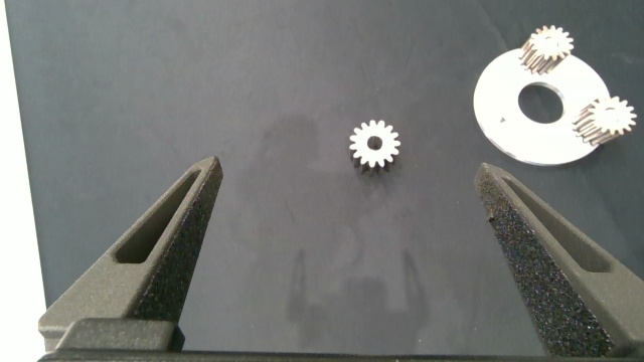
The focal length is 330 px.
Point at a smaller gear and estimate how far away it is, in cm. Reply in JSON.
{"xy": [546, 48], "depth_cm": 34.1}
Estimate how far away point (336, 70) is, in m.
0.388
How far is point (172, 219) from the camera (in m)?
0.089
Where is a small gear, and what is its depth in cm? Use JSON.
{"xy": [374, 144], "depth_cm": 34.5}
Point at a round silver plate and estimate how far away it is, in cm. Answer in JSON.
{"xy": [541, 144], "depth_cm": 34.3}
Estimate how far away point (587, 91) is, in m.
0.354
